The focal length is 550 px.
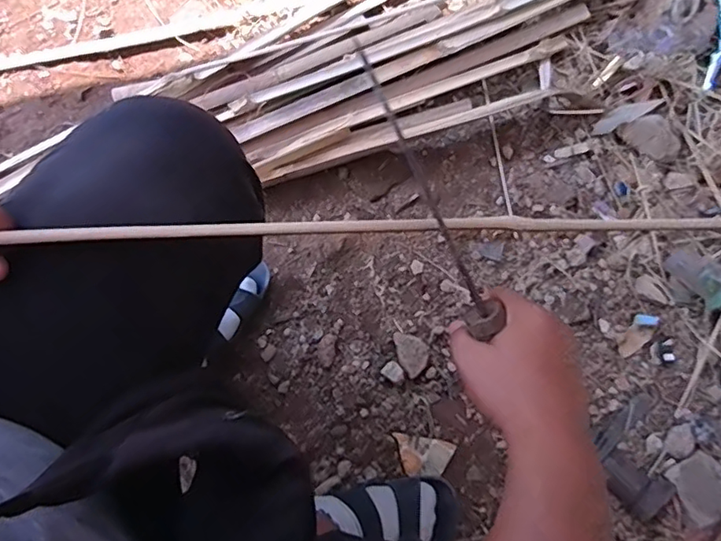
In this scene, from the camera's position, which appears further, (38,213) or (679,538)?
(679,538)

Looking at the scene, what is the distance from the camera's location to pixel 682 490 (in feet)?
2.58

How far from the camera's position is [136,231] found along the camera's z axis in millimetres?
377

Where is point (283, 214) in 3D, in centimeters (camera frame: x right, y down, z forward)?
(-11.9, -8.7, 83.9)

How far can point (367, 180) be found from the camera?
33.45 inches

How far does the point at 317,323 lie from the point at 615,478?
0.45m

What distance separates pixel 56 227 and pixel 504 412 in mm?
329

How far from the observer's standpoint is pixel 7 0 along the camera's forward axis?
2.873 feet

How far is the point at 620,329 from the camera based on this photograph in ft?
2.78

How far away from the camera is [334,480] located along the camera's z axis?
0.75m

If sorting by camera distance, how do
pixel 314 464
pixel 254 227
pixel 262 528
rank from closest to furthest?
1. pixel 262 528
2. pixel 254 227
3. pixel 314 464

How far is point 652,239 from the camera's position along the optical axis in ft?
2.87

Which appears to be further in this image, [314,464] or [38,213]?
[314,464]

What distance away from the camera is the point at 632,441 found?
81.0 cm

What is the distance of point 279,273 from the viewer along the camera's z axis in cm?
80.5

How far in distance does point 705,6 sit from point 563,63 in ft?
0.81

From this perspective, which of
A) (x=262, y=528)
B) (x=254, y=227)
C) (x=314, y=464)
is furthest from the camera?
(x=314, y=464)

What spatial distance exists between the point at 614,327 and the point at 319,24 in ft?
2.16

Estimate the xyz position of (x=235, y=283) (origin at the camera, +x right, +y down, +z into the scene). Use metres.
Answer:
(-0.106, 0.010, 0.462)

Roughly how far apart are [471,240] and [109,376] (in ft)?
1.95

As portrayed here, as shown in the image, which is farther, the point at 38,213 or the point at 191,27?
the point at 191,27

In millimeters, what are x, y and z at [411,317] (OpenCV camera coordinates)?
(73, 68, 829)

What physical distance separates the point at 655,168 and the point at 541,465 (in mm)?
696
